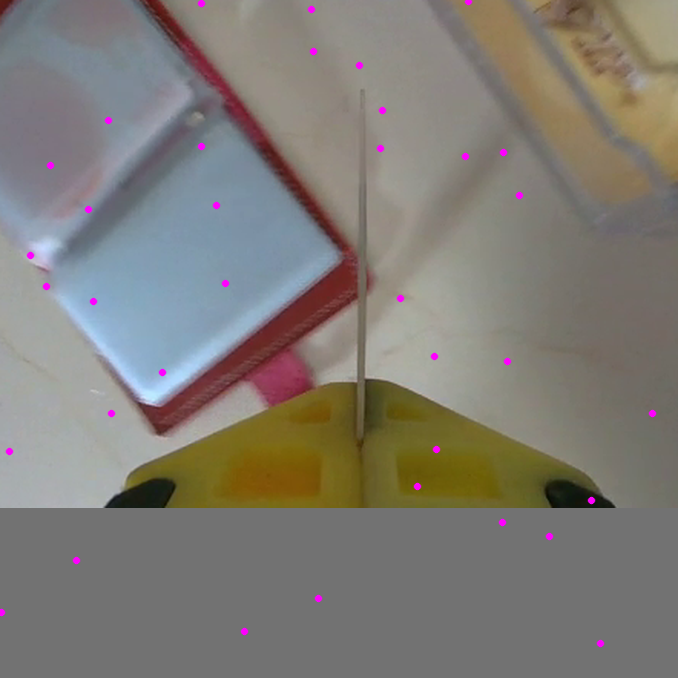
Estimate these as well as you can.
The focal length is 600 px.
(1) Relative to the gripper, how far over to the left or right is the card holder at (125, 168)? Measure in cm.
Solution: It comes to 7.7 cm to the left.
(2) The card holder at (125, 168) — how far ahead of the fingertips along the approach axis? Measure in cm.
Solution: 11.2 cm forward.
